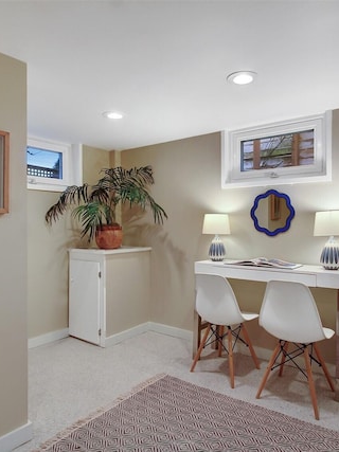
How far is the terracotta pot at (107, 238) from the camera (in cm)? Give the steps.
Edge pixels: (95, 236), (122, 236)
Actual span ≈ 30.6 cm
Span in the image = 122 - 95 = 27 px
Focal length ≈ 330 px
Distance from the camera = focal length · actual span / span in the image = 330 · 30.6 / 27 = 374.0 cm
